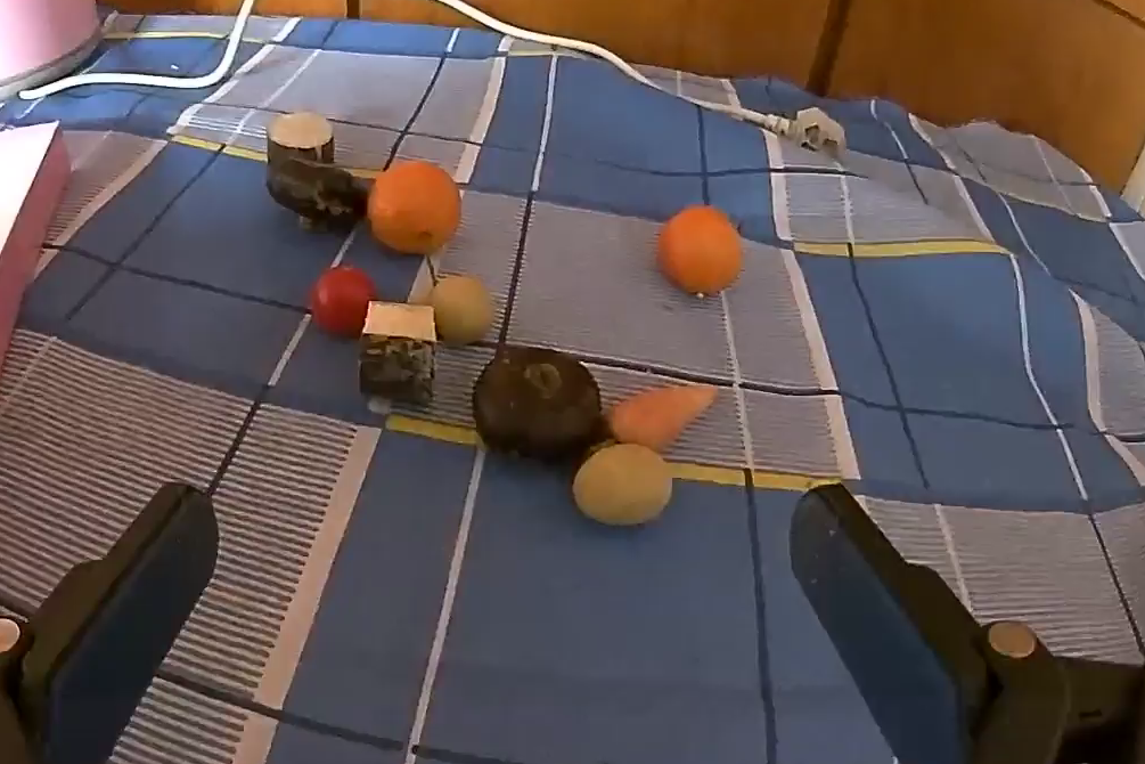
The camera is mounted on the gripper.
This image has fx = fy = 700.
Moving the red fruit at (343, 293) the least distance sideways to touch a side border, which border, left or right, would it touch? left
Suppose I flip the picture like a mirror. Where does the red fruit at (343, 293) land relative to the dark round fruit at (532, 397): left or right? right
If a laser pointer's dot moved from the yellow-green fruit at (621, 484) to the orange at (412, 211) on a screen displaying this picture, would it travel left or right? left
To bring the yellow-green fruit at (621, 484) horizontally closer to the orange at (412, 211), is moving it rightward in the image the wrong way? yes
Cutting a taut straight cable from the camera to each object, which object, the orange at (412, 211) or the yellow-green fruit at (621, 484), gets the shorter cable? the yellow-green fruit
Towing the yellow-green fruit at (621, 484) and the orange at (412, 211) away from the lens together, is the orange at (412, 211) the trailing one? no
